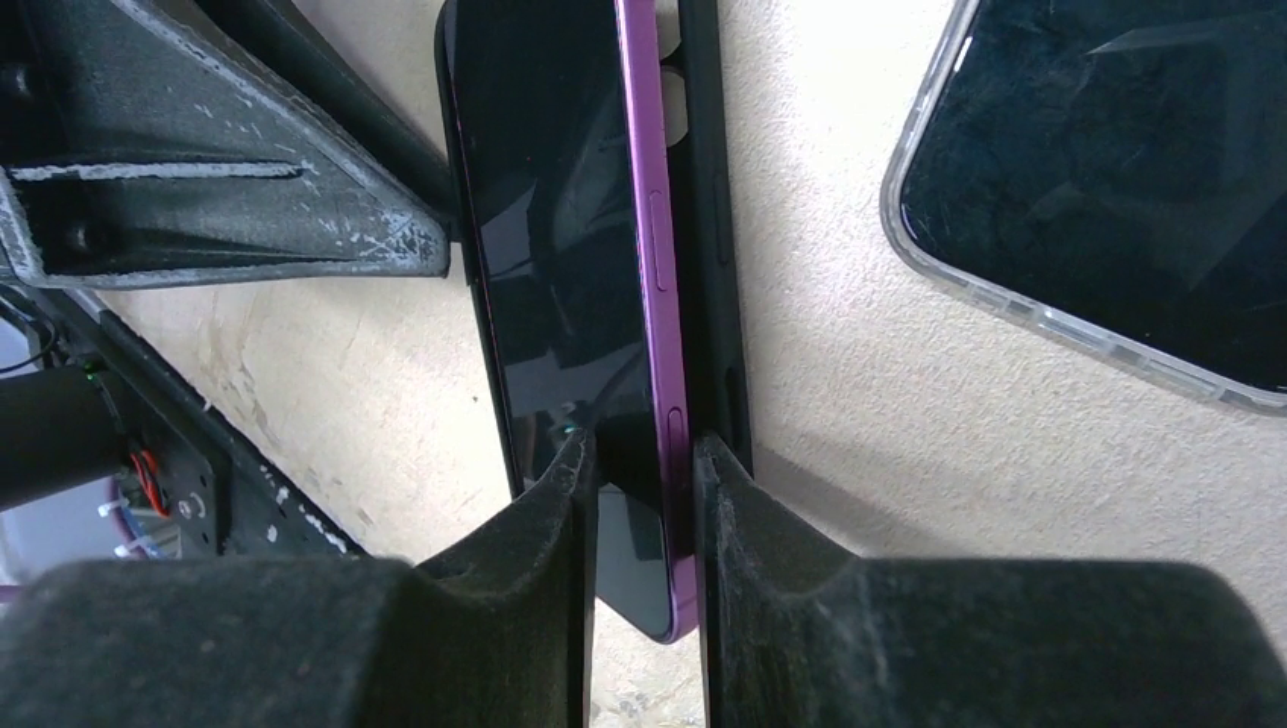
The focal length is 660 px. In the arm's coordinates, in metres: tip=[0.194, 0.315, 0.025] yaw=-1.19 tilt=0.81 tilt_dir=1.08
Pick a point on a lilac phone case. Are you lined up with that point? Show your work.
Lilac phone case: pixel (641, 82)
Spot straight below the gripper: (648, 442)
Error right in the picture ≈ 0.004 m
Error up in the picture ≈ 0.075 m
Picture right, in the arm's axes = (cos(yaw), sin(yaw)) = (cos(-1.19), sin(-1.19)) = (0.372, -0.928)
Picture up, in the arm's axes = (-sin(yaw), cos(yaw)) = (0.928, 0.372)
Move = error right · picture right + error up · picture up = 0.004 · (0.372, -0.928) + 0.075 · (0.928, 0.372) = (0.071, 0.024) m
Goal = tip + move = (0.194, 0.315) + (0.071, 0.024) = (0.265, 0.339) m
Length of the move = √(0.071² + 0.024²) = 0.075 m
Lined up (within 0.02 m)? 0.075 ≥ 0.02, so no
